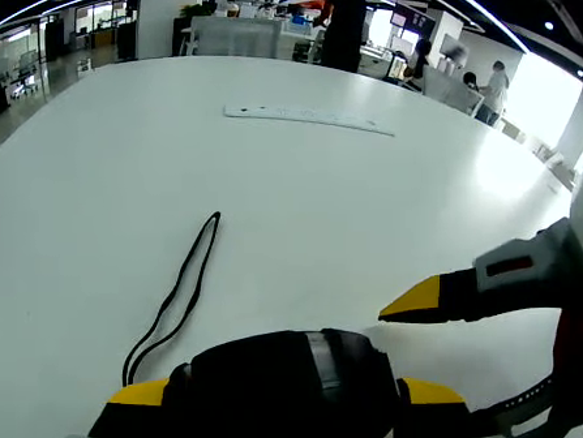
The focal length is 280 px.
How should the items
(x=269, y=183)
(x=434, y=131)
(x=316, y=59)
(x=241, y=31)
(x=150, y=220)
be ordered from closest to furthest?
1. (x=150, y=220)
2. (x=269, y=183)
3. (x=434, y=131)
4. (x=241, y=31)
5. (x=316, y=59)

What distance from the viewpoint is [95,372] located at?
109 millimetres

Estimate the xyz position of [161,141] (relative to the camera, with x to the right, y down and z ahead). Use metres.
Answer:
(-0.156, -0.098, 0.298)

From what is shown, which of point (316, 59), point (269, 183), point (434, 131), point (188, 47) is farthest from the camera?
point (316, 59)

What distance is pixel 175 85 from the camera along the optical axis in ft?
1.588

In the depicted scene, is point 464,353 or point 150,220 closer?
point 464,353

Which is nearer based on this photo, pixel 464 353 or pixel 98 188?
pixel 464 353

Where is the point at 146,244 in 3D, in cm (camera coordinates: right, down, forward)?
(-10.7, 1.6, 18.3)

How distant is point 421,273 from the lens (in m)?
0.213

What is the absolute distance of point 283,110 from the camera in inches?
16.79

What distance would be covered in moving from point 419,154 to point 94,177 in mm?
461

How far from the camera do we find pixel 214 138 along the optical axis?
31.7 cm

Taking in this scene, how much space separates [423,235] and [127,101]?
50.8cm

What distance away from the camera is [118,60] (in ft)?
12.323

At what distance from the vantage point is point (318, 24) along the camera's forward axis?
2416 mm

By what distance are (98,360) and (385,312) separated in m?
0.177

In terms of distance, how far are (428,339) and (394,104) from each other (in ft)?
2.174

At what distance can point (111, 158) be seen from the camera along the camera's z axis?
260 mm

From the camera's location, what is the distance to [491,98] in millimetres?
2992

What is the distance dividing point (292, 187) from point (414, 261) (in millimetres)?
133

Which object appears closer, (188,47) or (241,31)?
(241,31)

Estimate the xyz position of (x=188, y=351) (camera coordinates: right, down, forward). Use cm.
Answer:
(-5.9, 7.3, 13.4)

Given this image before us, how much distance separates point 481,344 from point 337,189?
202mm
